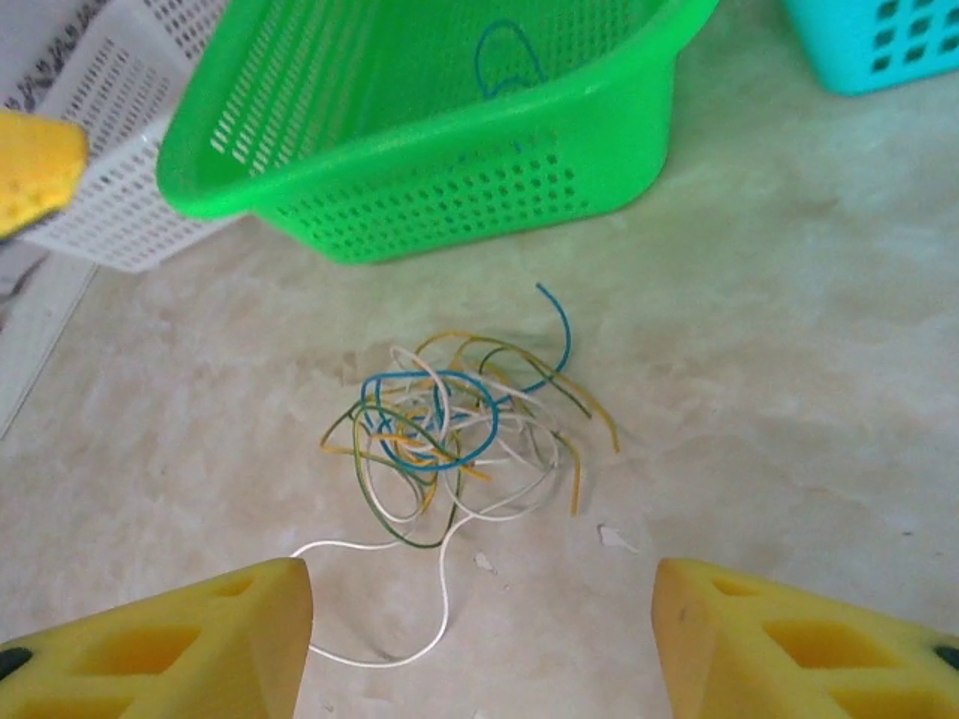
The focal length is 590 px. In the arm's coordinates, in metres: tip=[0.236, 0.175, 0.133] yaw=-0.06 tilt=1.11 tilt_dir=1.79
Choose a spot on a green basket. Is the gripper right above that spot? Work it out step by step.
Green basket: pixel (435, 165)
Spot straight below the gripper: (670, 666)
Offset right in the picture ≈ -0.041 m
Offset up in the picture ≈ 0.174 m
Picture right, in the arm's axes = (cos(yaw), sin(yaw)) = (cos(-0.06), sin(-0.06)) = (0.998, -0.060)
Picture up, in the arm's axes = (-sin(yaw), cos(yaw)) = (0.060, 0.998)
Move = offset right * picture right + offset up * picture up = -0.041 * (0.998, -0.060) + 0.174 * (0.060, 0.998) = (-0.030, 0.176) m
Goal = tip + move = (0.236, 0.175) + (-0.030, 0.176) = (0.206, 0.351) m
Distance to move = sqrt((-0.030)^2 + 0.176^2) = 0.179 m
Lined up (within 0.02 m)? 0.179 >= 0.02, so no
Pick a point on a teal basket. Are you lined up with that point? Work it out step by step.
Teal basket: pixel (866, 45)
Spot straight below the gripper: (670, 666)
Offset right in the picture ≈ 0.117 m
Offset up in the picture ≈ 0.194 m
Picture right, in the arm's axes = (cos(yaw), sin(yaw)) = (cos(-0.06), sin(-0.06)) = (0.998, -0.060)
Picture up, in the arm's axes = (-sin(yaw), cos(yaw)) = (0.060, 0.998)
Move = offset right * picture right + offset up * picture up = 0.117 * (0.998, -0.060) + 0.194 * (0.060, 0.998) = (0.128, 0.187) m
Goal = tip + move = (0.236, 0.175) + (0.128, 0.187) = (0.364, 0.362) m
Distance to move = sqrt(0.128^2 + 0.187^2) = 0.227 m
Lined up (within 0.02 m)? 0.227 >= 0.02, so no
